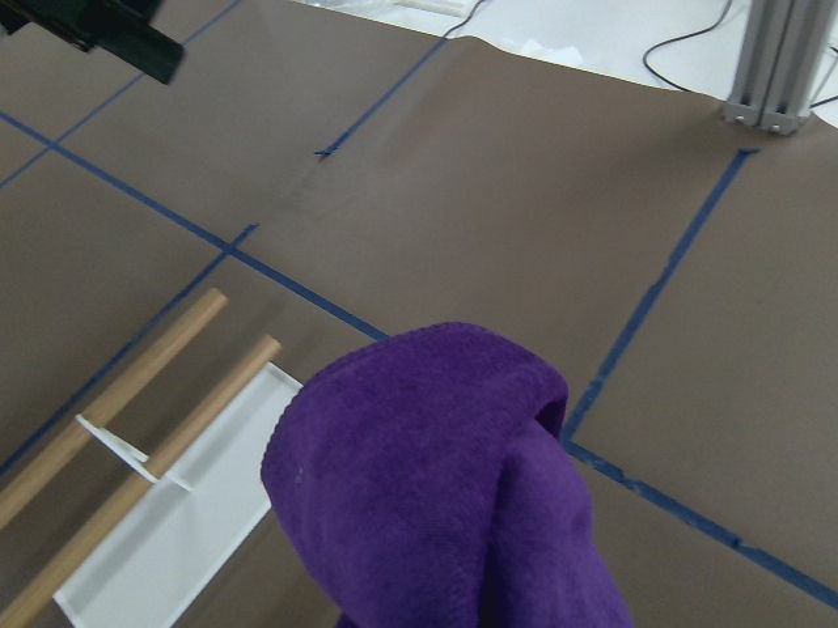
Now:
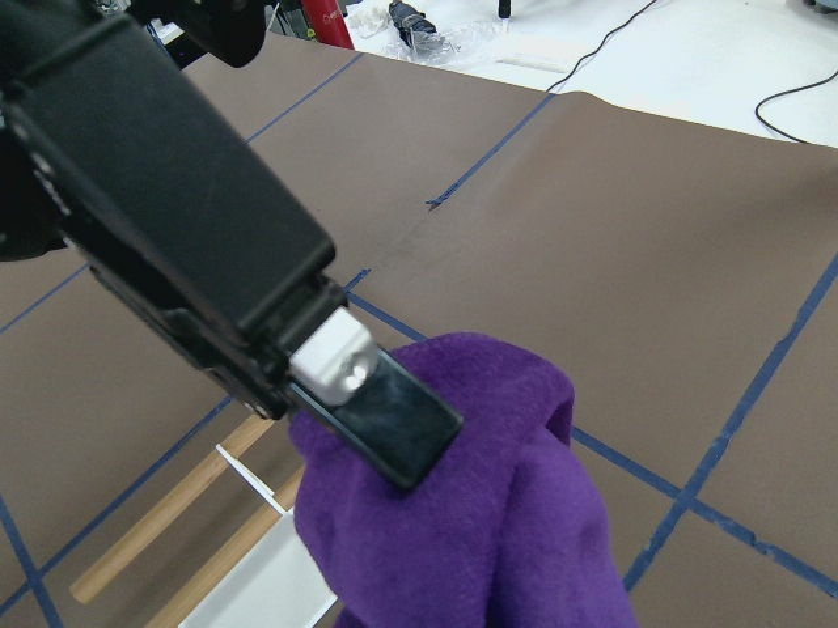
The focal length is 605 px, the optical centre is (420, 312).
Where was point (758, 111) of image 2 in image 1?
[646, 59]
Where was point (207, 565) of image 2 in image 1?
[70, 543]
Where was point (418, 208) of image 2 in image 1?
[307, 159]
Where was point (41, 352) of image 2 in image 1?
out of view
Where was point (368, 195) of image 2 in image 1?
[255, 146]
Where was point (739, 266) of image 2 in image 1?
[618, 213]
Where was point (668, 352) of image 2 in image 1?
[549, 300]
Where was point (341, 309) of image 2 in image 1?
moved
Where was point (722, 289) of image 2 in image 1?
[601, 237]
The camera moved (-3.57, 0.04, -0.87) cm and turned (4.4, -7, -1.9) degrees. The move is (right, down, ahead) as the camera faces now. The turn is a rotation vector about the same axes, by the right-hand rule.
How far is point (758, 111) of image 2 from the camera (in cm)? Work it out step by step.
In image 1: (646, 59)
Lens distortion: small
With the camera's turn undone = (646, 59) rotated by (-4.4, 7, 1.9) degrees = (735, 109)
Disparity in x = 735 - 758 = -23 px
Pixels from centre = 735 - 420 = 315 px
Depth = (focal length * move right - pixels from centre * move ahead) / disparity = (605 * (-3.57) - 315 * (-0.87)) / (-23) = (-2159.85 - (-274.05)) / (-23) = -1885.8 / (-23) = 82.0 cm
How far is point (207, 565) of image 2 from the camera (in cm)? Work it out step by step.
In image 1: (70, 543)
Lens distortion: small
With the camera's turn undone = (70, 543) rotated by (-4.4, 7, 1.9) degrees = (146, 571)
Disparity in x = 146 - 207 = -61 px
Pixels from centre = 146 - 420 = -274 px
Depth = (focal length * move right - pixels from centre * move ahead) / disparity = (605 * (-3.57) - (-274) * (-0.87)) / (-61) = (-2159.85 - 238.38) / (-61) = -2398.23 / (-61) = 39.3 cm
